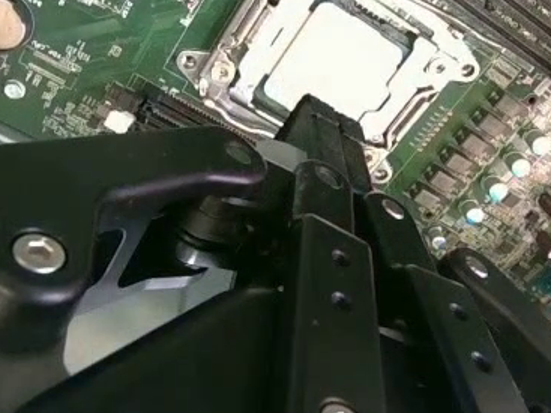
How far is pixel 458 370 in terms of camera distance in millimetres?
82

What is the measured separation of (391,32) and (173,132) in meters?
0.138

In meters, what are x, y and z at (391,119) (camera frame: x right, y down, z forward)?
(0.047, -0.035, 0.238)

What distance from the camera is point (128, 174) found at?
93 mm

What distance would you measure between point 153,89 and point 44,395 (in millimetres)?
183

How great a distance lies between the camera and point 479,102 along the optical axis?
242 mm

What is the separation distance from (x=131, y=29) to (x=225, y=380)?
0.178m

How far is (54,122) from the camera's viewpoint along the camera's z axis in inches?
9.52

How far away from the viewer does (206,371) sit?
0.243ft

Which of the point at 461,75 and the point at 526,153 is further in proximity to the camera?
the point at 526,153

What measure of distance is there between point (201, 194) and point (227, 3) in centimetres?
13.4

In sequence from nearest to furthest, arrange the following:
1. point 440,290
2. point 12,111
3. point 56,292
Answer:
1. point 56,292
2. point 440,290
3. point 12,111

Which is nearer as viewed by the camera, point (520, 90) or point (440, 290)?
point (440, 290)

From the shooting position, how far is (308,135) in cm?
14.6

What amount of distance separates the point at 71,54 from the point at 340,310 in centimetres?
18.2

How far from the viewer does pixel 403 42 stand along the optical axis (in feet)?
0.731

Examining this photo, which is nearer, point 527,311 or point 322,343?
point 322,343

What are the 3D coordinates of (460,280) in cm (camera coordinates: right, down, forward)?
(3.6, 1.4, 11.7)

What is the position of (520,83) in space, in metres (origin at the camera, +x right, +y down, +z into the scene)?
(0.100, -0.050, 0.237)

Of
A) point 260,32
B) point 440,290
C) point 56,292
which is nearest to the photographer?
point 56,292

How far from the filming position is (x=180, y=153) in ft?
0.343

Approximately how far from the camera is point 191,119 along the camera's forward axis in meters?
0.239
